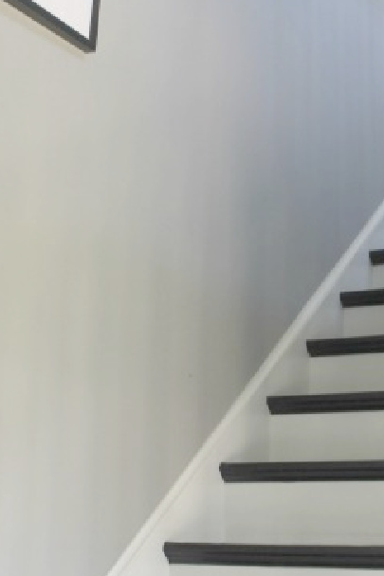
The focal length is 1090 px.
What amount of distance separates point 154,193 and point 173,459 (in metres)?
0.60

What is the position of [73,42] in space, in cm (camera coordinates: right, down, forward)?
(-24, -49, 218)

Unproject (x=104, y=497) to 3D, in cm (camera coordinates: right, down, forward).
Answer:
(-18, 42, 218)

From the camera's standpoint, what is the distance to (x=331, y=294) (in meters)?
3.33

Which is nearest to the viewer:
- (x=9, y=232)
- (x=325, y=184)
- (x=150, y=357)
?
(x=9, y=232)

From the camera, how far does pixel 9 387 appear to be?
1950mm

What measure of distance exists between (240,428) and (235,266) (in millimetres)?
416

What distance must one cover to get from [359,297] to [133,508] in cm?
131

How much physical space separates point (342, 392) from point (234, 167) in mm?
665

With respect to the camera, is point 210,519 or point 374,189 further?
point 374,189

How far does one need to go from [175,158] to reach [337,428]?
0.78m

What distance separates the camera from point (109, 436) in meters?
2.22

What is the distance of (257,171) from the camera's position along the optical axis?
2967mm

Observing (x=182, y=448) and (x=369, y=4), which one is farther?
(x=369, y=4)

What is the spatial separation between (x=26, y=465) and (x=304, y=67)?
5.93ft

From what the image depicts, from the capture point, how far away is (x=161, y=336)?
8.00 ft

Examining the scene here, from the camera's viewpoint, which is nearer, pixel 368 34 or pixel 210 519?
pixel 210 519

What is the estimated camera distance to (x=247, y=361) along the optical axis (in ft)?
9.21

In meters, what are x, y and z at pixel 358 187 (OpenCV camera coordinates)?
(0.56, -0.34, 3.65)

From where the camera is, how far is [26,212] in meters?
2.04

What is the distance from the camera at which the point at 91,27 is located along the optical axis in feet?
7.30

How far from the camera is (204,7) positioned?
108 inches

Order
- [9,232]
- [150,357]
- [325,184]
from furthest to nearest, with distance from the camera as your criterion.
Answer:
[325,184] > [150,357] > [9,232]
